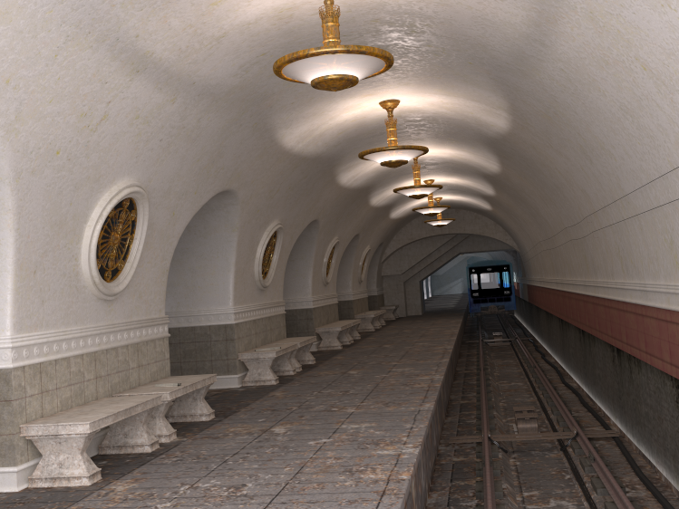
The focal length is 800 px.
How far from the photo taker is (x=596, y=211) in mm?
10549

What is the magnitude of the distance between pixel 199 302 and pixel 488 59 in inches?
245

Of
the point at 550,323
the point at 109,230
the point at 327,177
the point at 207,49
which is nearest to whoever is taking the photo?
the point at 207,49

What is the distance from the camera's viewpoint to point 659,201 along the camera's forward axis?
24.3 feet

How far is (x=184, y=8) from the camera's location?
641 centimetres

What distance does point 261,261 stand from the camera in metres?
13.5

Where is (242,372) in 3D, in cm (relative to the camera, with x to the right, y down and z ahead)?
(-152, 185, 1267)

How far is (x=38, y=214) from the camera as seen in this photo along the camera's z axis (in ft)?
22.0

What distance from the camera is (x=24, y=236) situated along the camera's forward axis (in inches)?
259

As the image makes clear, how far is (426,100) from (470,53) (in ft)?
9.62

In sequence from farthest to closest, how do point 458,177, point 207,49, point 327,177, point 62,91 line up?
point 458,177 > point 327,177 > point 207,49 > point 62,91

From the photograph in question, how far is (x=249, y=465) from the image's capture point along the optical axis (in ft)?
22.2

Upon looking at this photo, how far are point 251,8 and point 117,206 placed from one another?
2.78 meters

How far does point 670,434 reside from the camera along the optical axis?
29.1ft

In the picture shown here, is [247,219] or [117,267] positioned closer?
[117,267]

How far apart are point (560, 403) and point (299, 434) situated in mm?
6958

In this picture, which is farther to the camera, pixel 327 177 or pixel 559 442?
pixel 327 177

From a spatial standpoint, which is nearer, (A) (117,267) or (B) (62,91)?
(B) (62,91)

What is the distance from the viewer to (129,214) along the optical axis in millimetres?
8305

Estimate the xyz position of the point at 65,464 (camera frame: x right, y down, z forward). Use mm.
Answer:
(-2204, 1688, 6549)

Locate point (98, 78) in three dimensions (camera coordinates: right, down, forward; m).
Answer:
(-1.94, -1.42, 6.45)

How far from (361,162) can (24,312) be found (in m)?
9.65

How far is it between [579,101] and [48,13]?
16.3 ft
